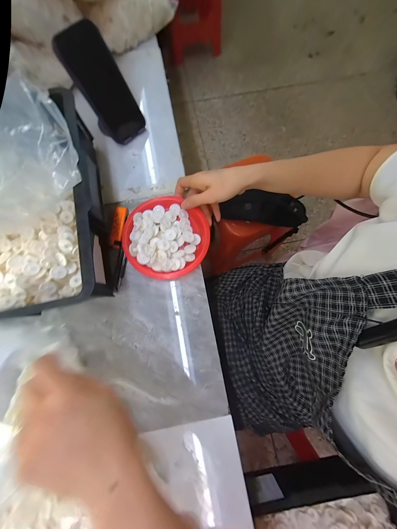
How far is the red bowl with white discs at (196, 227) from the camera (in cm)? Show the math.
Edges: (122, 238), (210, 238)
Real span parallel to the image plane ≈ 15.9 cm
Span in the image = 210 − 122 = 88 px
Focal length ≈ 190 px
Distance from the camera = focal length × real span ÷ span in the image = 190 × 15.9 ÷ 88 = 34.3 cm
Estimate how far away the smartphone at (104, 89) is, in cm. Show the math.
Edges: (68, 26), (135, 138)
Real span parallel to the image plane ≈ 23.1 cm
Span in the image = √((135 − 68)² + (138 − 26)²) = 131 px
Distance from the camera = focal length × real span ÷ span in the image = 190 × 23.1 ÷ 131 = 33.5 cm
